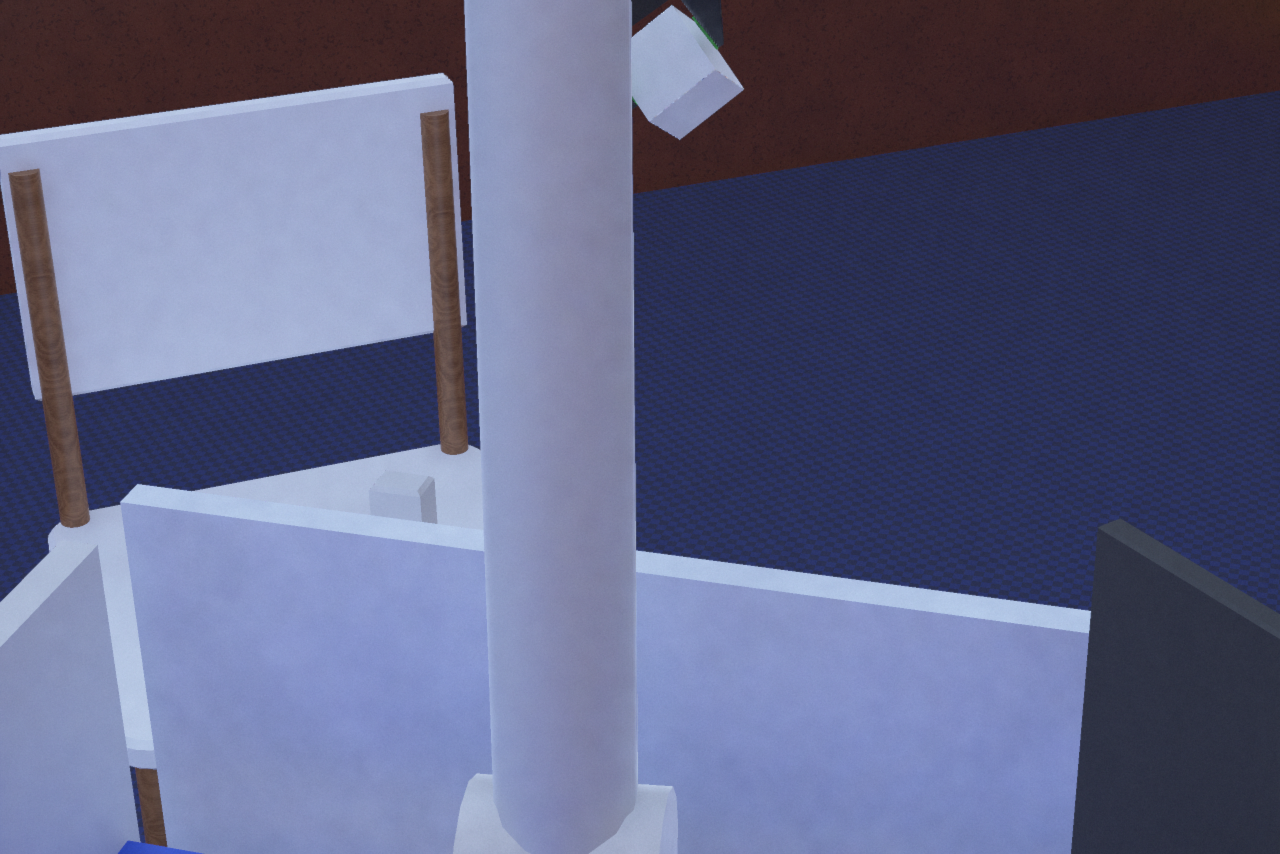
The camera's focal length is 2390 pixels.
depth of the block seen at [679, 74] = 1.3 m
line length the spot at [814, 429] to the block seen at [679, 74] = 2.1 m
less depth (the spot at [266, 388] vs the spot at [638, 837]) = the spot at [638, 837]
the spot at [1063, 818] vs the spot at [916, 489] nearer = the spot at [1063, 818]
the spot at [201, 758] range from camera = 1.3 m
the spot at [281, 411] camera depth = 3.5 m
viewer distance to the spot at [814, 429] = 3.4 m
